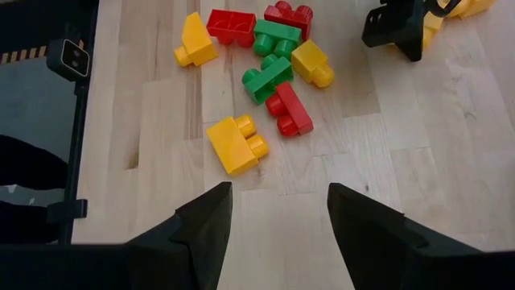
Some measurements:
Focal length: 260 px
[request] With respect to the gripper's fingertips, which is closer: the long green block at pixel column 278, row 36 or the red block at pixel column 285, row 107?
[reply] The red block.
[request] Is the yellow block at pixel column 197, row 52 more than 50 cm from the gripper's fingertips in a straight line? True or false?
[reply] False.
